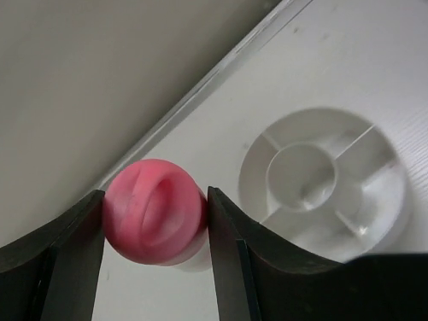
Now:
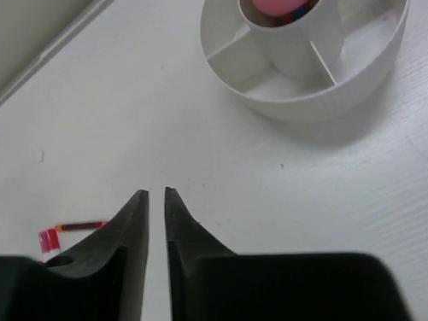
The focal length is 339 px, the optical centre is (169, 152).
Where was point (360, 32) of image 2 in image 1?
[377, 178]
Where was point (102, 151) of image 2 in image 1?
[161, 274]
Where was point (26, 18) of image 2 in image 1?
[92, 154]
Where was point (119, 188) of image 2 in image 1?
[178, 310]
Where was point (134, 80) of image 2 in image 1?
hidden
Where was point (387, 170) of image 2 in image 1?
hidden
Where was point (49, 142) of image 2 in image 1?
[113, 261]
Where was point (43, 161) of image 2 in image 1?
[110, 279]
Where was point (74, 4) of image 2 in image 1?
[130, 139]
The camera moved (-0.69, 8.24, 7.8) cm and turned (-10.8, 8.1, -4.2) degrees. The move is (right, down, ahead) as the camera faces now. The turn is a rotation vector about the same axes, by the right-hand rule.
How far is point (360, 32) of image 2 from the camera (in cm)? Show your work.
In image 1: (377, 178)
Lens distortion: small
Without the rotation = (377, 178) rotated by (10.8, -8.1, 4.2) degrees = (316, 127)
Shift in y = 127 - 32 = 95 px
Pixels from centre = 127 - 152 = -25 px
Depth = (focal length * move down - pixels from centre * move ahead) / shift = (339 * 8.24 - (-25) * 7.8) / 95 = (2793.36 - (-195)) / 95 = 2988.36 / 95 = 31.5 cm
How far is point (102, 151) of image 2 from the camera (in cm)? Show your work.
In image 1: (161, 274)
Lens distortion: small
Without the rotation = (161, 274) rotated by (10.8, -8.1, 4.2) degrees = (108, 204)
Shift in y = 204 - 151 = 53 px
Pixels from centre = 204 - 152 = 52 px
Depth = (focal length * move down - pixels from centre * move ahead) / shift = (339 * 8.24 - 52 * 7.8) / 53 = (2793.36 - 405.6) / 53 = 2387.76 / 53 = 45.1 cm
